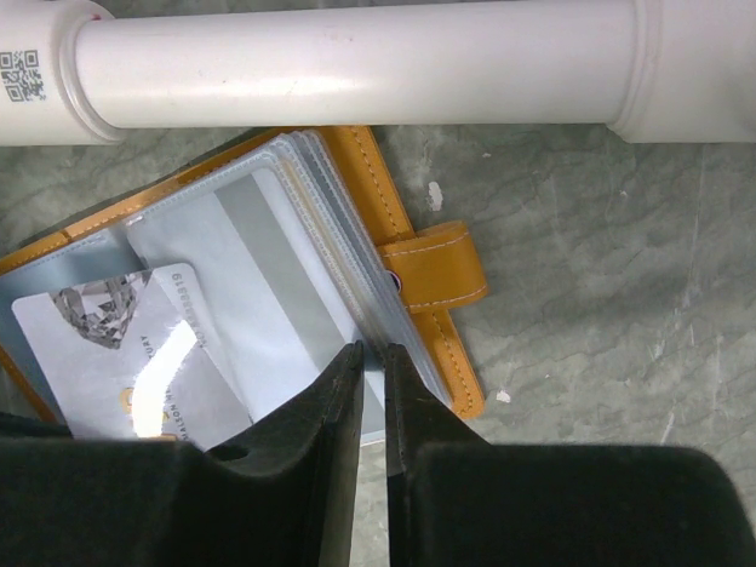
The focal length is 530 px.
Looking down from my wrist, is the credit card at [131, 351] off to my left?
Yep

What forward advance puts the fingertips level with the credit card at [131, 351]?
About 0.006 metres

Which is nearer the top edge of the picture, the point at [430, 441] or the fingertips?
The fingertips

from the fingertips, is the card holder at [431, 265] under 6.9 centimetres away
Yep

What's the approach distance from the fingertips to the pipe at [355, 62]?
About 0.027 metres

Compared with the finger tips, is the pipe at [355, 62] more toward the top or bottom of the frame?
Top

